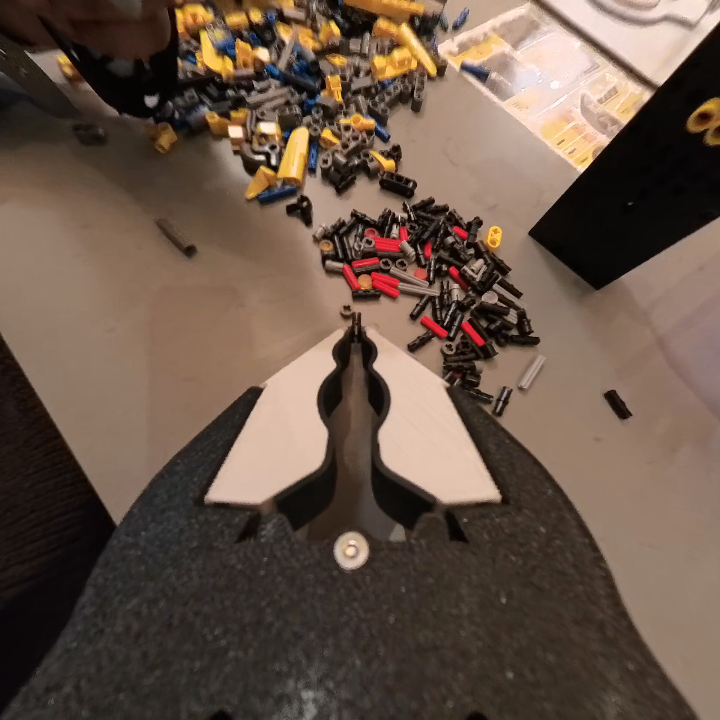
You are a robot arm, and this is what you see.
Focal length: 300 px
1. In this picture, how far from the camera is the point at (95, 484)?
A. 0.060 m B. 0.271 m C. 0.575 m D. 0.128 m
D
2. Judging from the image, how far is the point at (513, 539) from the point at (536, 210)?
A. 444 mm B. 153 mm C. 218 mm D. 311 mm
C
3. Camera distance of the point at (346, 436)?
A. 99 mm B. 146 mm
B
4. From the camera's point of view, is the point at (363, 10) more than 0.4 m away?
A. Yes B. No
B
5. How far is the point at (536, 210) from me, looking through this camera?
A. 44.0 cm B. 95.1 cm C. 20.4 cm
C
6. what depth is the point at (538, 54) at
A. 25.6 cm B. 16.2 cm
A
